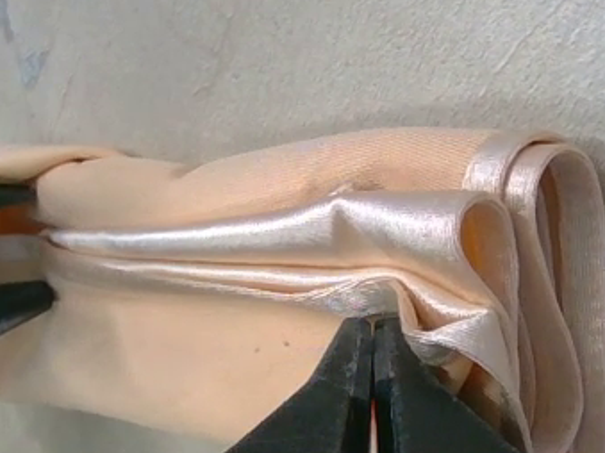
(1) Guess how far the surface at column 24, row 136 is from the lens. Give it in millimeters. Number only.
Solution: 309
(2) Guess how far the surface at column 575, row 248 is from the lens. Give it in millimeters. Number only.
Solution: 121
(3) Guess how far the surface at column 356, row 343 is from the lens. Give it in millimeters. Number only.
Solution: 125
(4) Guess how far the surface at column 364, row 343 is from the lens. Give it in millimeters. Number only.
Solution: 126
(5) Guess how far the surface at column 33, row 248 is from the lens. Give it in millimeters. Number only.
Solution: 268
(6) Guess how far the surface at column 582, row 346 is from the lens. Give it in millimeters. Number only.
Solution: 122
